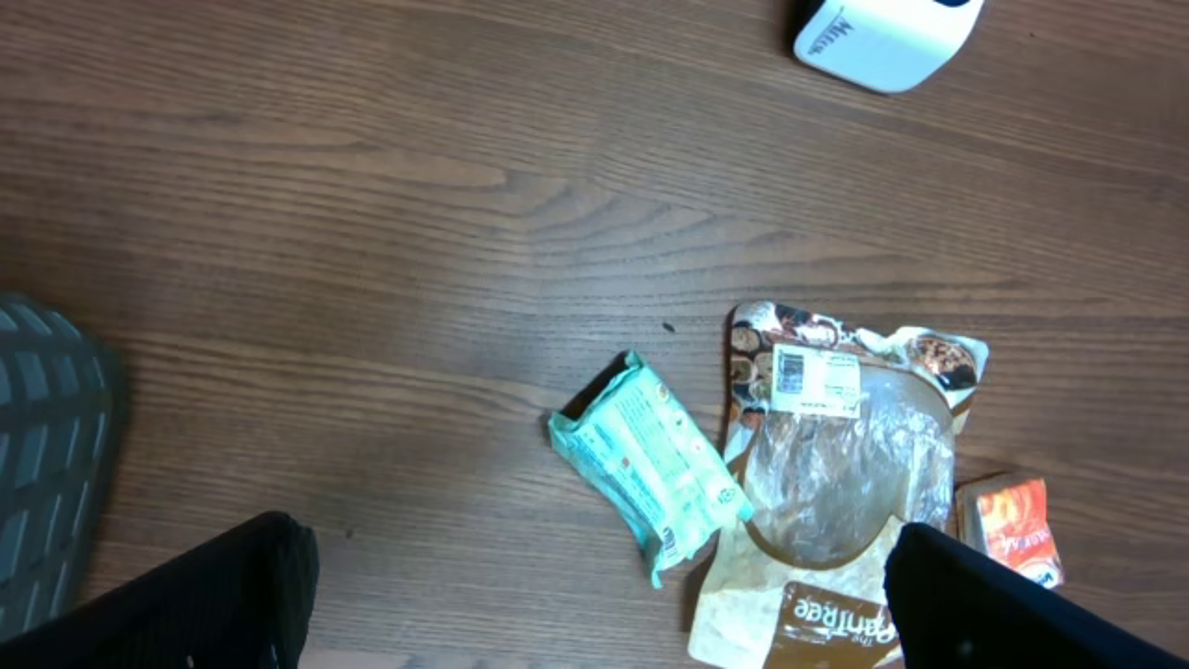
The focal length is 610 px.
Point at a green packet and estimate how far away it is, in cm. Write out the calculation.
Location: (638, 448)
Opposite edges: (608, 496), (697, 429)
Apparent span = sqrt((697 - 608)^2 + (496 - 429)^2) = 111 px
Real span: about 6.4 cm
Depth = focal length * real span / apparent span = 610 * 6.4 / 111 = 35.2 cm
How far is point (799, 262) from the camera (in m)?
0.392
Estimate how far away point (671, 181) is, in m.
0.376
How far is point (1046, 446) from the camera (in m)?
0.427
